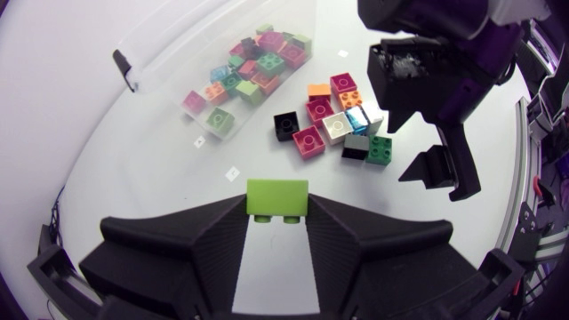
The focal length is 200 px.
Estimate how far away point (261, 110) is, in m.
0.309
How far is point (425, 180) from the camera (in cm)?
12.7
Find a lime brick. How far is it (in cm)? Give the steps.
Position in the image: (276, 190)
Opposite edges: (276, 215), (277, 179)
Span in pixels = sqrt((277 - 276)^2 + (215 - 179)^2) = 36 px
Actual span: about 1.9 cm
Distance = focal length * actual span / span in pixels = 200 * 1.9 / 36 = 10.6 cm
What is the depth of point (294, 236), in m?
0.225
